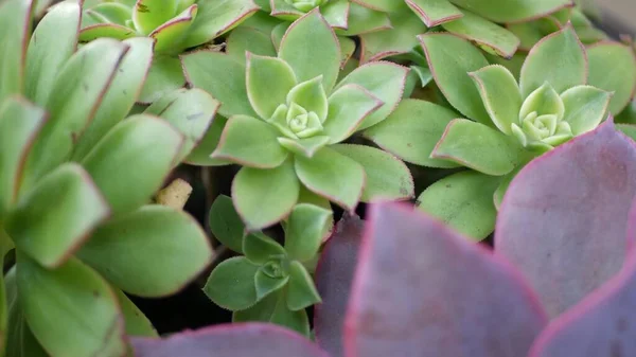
Prompt: Quick one: is the echeveria rosette seen at column 301, row 122 under 10 cm wide?
a. Yes
b. No
Response: a.

Prompt: From this photo, how wide is the fleshy leaf seen at column 148, row 251?
a. 3.8 cm
b. 6.4 cm
c. 10.7 cm
d. 2.3 cm
Response: d.

Prompt: Okay, the fleshy leaf seen at column 148, row 251 versus the echeveria rosette seen at column 301, row 122: which one's closer to the camera?
a. the fleshy leaf
b. the echeveria rosette
Response: a.

